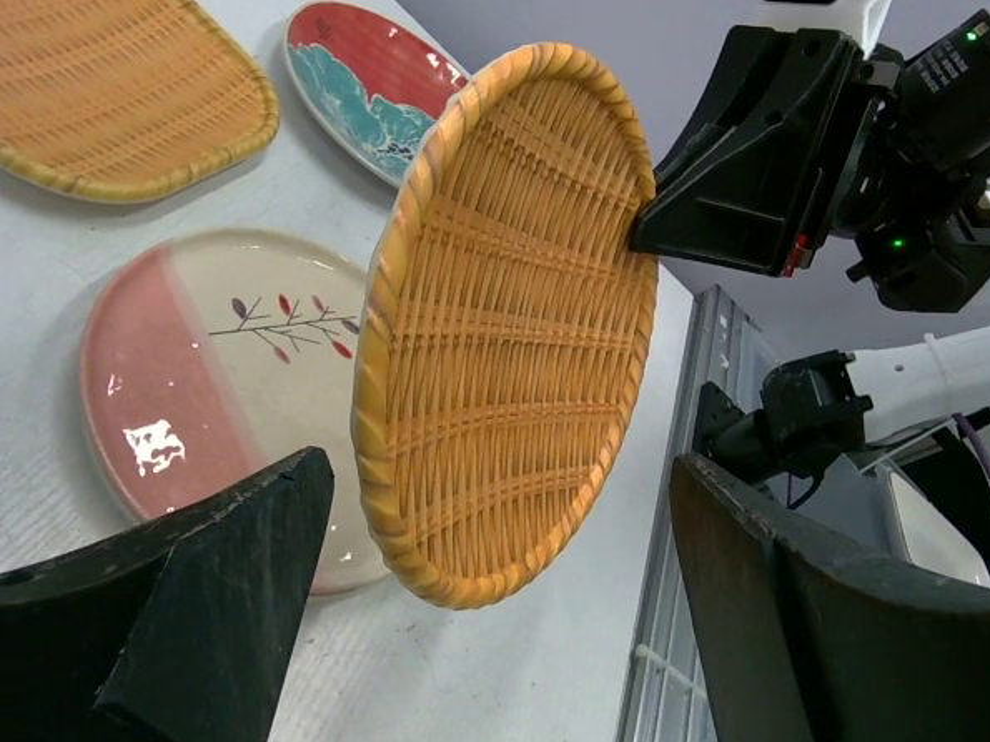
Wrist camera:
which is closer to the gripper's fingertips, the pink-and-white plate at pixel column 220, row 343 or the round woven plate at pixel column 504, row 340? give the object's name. The round woven plate.
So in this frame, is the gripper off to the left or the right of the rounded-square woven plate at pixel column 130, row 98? Right.
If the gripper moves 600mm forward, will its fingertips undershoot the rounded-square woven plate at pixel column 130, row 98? No.
